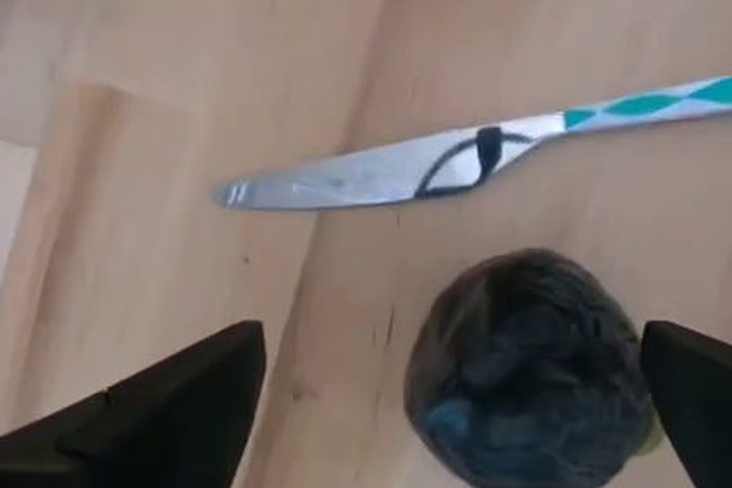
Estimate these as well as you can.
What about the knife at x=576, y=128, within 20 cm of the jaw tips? yes
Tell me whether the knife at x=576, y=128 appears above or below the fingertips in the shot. above
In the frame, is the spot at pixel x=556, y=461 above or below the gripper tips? below
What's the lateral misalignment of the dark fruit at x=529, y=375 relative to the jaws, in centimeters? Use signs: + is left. -1.6
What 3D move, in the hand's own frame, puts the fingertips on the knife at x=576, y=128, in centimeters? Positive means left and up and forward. (-4.0, 3.4, 7.2)
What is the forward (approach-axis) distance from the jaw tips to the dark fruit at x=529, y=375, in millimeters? 7
